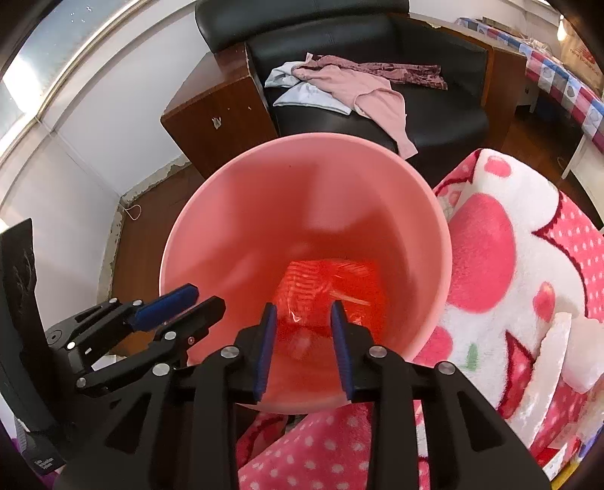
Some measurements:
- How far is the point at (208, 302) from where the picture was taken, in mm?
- About 139 millimeters.
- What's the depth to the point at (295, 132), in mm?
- The point at (295, 132) sits about 466 millimeters away.
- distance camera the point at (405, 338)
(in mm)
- About 119 millimeters from the camera.
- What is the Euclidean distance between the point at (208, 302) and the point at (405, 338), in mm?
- Just about 123 millimeters.
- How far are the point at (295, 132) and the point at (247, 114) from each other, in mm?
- 145 millimeters or so.
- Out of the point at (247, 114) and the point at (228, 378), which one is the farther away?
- The farther one is the point at (247, 114).
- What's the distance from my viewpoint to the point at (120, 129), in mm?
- Roughly 819 millimeters.
